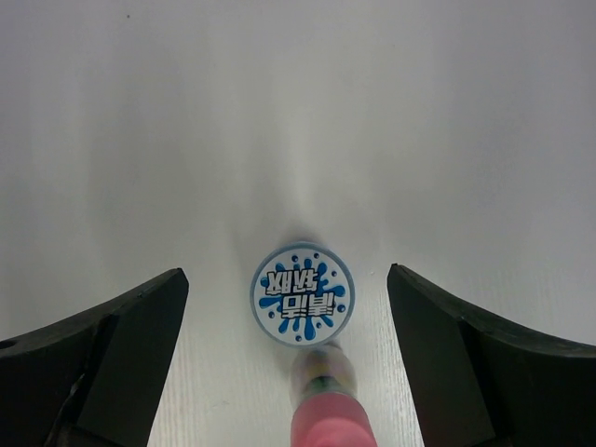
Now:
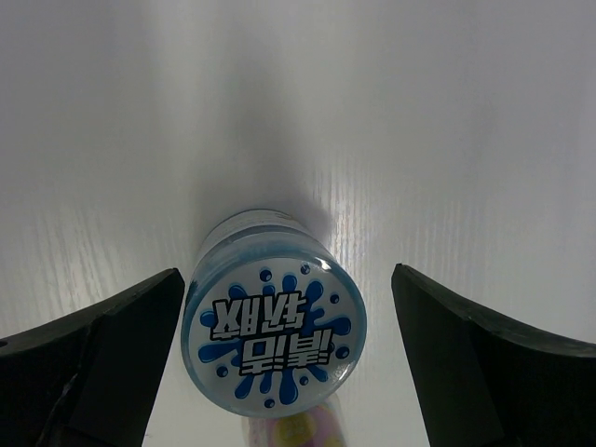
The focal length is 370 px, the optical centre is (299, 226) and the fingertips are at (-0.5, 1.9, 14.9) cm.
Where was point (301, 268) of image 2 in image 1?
[314, 254]
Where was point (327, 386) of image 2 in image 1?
[333, 330]
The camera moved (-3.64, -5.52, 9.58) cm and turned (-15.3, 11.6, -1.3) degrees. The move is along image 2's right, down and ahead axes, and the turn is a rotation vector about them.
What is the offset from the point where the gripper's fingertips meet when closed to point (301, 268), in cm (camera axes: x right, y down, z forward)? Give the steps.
Same point in image 1: (314, 254)
Lens distortion: small
With the camera's turn undone = (314, 254) rotated by (15.3, -11.6, 1.3) degrees = (238, 153)
Parallax in y = 153 - 268 = -115 px
Pixels from centre = 153 - 226 = -73 px
Depth = (focal length * move down - pixels from centre * move ahead) / parallax = (370 * (-5.52) - (-73) * 9.58) / (-115) = (-2042.4 - (-699.34)) / (-115) = -1343.06 / (-115) = 11.7 cm
Right of the camera = (x - centre x) * depth / focal length = (301 - 299) * 11.7 / 370 = 0.1 cm
Down from the camera = (y - centre y) * depth / focal length = (268 - 226) * 11.7 / 370 = 1.3 cm
Offset = (right, down, depth) - fingertips = (0.1, 1.3, 11.7) - (-0.5, 1.9, 14.9) = (0.6, -0.6, -3.2) cm
Between the fingers? no
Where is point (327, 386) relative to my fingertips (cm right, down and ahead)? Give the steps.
Same point in image 1: (333, 330)
Lens distortion: small
With the camera's turn undone = (333, 330) rotated by (15.3, -11.6, 1.3) degrees = (256, 228)
Parallax in y = 228 - 386 = -158 px
Pixels from centre = 228 - 226 = 2 px
Depth = (focal length * move down - pixels from centre * move ahead) / parallax = (370 * (-5.52) - 2 * 9.58) / (-158) = (-2042.4 - 19.16) / (-158) = -2061.56 / (-158) = 13.0 cm
Right of the camera = (x - centre x) * depth / focal length = (327 - 299) * 13.0 / 370 = 1.0 cm
Down from the camera = (y - centre y) * depth / focal length = (386 - 226) * 13.0 / 370 = 5.6 cm
Offset = (right, down, depth) - fingertips = (1.0, 5.6, 13.0) - (-0.5, 1.9, 14.9) = (1.5, 3.7, -1.9) cm
Between the fingers? maybe
